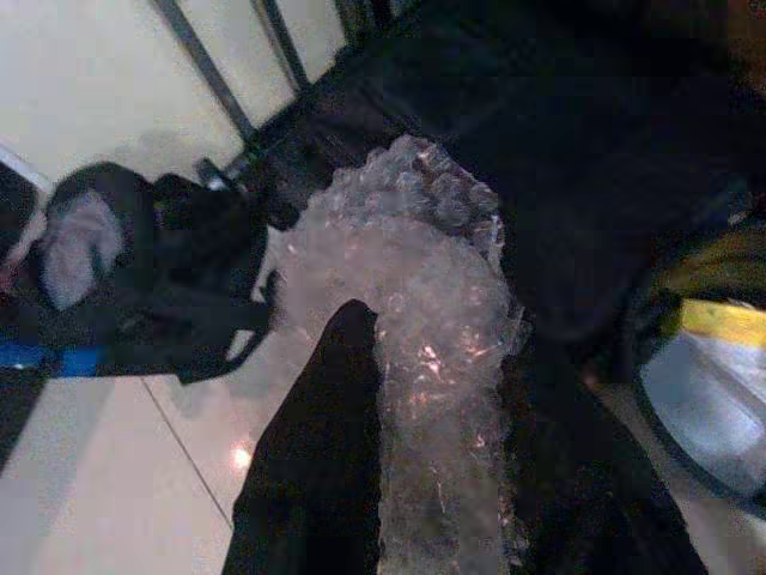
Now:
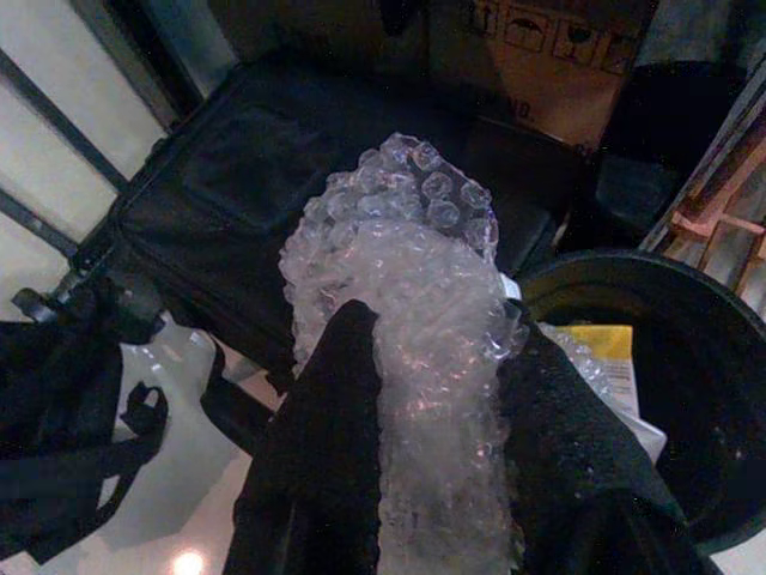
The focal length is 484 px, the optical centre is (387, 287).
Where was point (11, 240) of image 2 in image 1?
[206, 112]
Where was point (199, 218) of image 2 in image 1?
[378, 119]
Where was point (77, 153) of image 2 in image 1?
[273, 46]
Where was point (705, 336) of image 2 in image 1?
out of view
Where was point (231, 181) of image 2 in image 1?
[415, 90]
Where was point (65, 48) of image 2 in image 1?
out of view
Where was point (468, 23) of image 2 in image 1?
out of view
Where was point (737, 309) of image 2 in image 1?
out of view
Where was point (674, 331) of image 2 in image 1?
out of view
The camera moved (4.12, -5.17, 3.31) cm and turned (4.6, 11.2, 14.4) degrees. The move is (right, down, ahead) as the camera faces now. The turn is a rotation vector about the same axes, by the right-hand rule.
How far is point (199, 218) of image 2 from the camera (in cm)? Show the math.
In image 1: (378, 119)
Lens distortion: small
Corrected for the turn = (378, 119) rotated by (-4.6, -11.2, -14.4) degrees = (247, 176)
Parallax in x = 247 - 199 = 48 px
Pixels from centre = 247 - 387 = -140 px
Depth = (focal length × move right - pixels from centre × move ahead) / parallax = (484 × 4.12 - (-140) × 3.31) / 48 = (1994.08 - (-463.4)) / 48 = 2457.48 / 48 = 51.2 cm
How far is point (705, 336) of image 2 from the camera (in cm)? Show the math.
In image 1: out of view, so can't triangulate
Estimated depth ≈ 44.7 cm
